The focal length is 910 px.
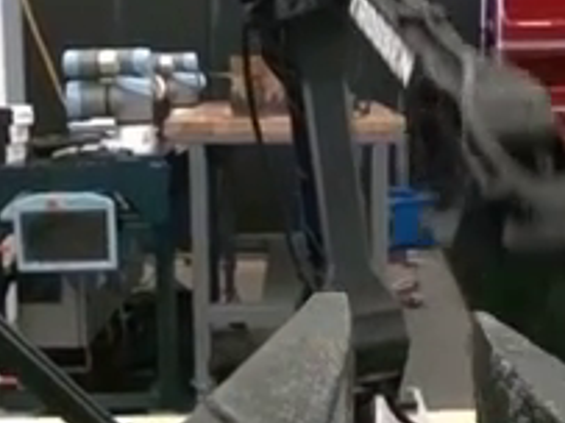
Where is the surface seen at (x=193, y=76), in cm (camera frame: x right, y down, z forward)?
(-29.4, -45.0, 298.4)

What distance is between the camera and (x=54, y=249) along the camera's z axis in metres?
2.491

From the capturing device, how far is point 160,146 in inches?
103.93

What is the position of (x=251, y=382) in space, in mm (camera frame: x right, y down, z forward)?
(-3, 15, 81)

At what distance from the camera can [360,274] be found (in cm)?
68.0

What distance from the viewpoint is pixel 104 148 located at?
2576 millimetres

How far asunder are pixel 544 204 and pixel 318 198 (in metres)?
0.272

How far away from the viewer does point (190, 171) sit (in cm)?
267.4

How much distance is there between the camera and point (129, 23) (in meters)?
3.626

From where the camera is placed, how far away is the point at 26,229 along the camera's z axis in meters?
2.469

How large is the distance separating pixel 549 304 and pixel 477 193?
6.8 centimetres

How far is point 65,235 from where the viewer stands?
2.491 metres

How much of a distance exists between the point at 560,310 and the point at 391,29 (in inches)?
8.24

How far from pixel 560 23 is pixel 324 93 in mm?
3246

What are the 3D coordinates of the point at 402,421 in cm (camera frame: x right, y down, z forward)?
(9.5, 16.6, 71.9)

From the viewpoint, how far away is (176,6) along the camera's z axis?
3627 mm
